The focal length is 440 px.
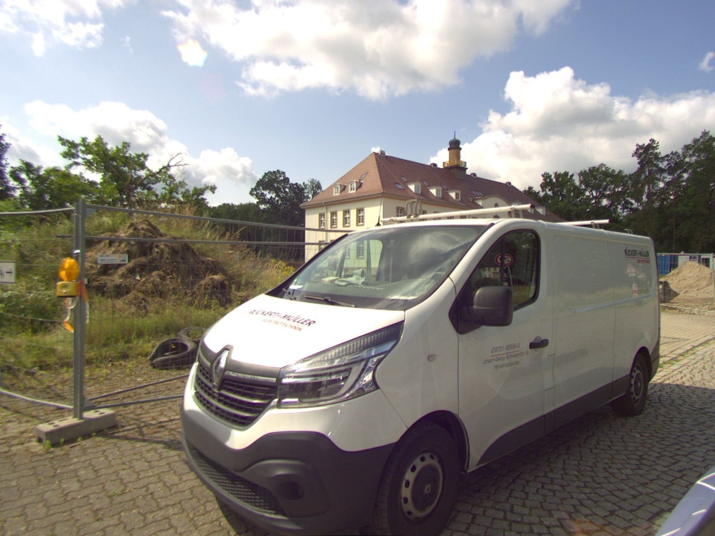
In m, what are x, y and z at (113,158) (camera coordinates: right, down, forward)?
(-33.27, -14.36, 60.12)

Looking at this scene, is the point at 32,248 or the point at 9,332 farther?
the point at 32,248

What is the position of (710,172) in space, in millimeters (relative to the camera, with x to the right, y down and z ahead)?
(56680, -14771, 71344)

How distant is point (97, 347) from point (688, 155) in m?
98.5

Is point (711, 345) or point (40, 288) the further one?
point (711, 345)

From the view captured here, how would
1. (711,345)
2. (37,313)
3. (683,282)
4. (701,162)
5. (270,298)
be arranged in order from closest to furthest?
(270,298)
(37,313)
(711,345)
(683,282)
(701,162)

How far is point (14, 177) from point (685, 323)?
2102 inches

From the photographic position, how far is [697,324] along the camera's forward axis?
39.4 feet

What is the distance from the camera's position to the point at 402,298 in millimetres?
2807

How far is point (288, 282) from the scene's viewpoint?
390 cm

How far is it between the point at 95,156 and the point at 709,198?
302 feet

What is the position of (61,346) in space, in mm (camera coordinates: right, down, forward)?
(-4387, 1129, 6574)

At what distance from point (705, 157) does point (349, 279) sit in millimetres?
93787

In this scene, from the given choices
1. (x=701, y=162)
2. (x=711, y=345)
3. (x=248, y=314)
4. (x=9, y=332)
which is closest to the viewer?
(x=248, y=314)

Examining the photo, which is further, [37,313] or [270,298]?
[37,313]

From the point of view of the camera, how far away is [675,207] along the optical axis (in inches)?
3017

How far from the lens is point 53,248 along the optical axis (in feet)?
31.6

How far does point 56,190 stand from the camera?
4402 cm

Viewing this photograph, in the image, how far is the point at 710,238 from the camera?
259ft

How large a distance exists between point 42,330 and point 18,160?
154 feet

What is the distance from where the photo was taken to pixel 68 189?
141ft

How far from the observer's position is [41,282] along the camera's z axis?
884 centimetres

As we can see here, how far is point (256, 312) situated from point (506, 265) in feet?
6.80
